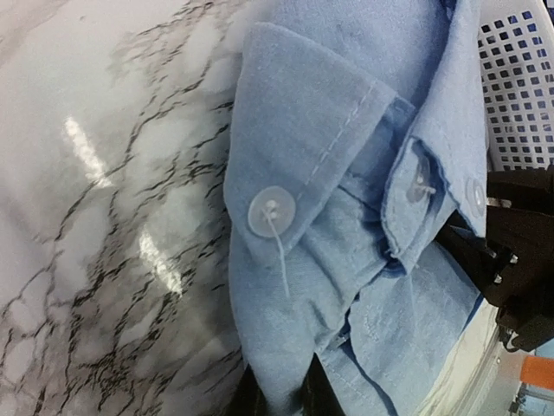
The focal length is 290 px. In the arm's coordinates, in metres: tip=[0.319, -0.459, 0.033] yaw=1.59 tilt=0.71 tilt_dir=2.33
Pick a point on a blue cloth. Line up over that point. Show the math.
Blue cloth: pixel (358, 112)
Where the gripper would land: (257, 345)
Gap right in the image ≈ 0.003 m
Gap up in the image ≈ 0.078 m
Image right, in the arm's axes = (cos(yaw), sin(yaw)) = (cos(1.59), sin(1.59)) = (-0.019, 1.000)
Image up, in the arm's axes = (-sin(yaw), cos(yaw)) = (-1.000, -0.019)
Move = gap right × image right + gap up × image up = 0.003 × (-0.019, 1.000) + 0.078 × (-1.000, -0.019) = (-0.078, 0.002) m
New position = tip + move = (0.319, -0.459) + (-0.078, 0.002) = (0.241, -0.457) m
Distance to move = √((-0.078)² + 0.002²) = 0.078 m
Lined up before moving (within 0.02 m)? 0.078 ≥ 0.02, so no
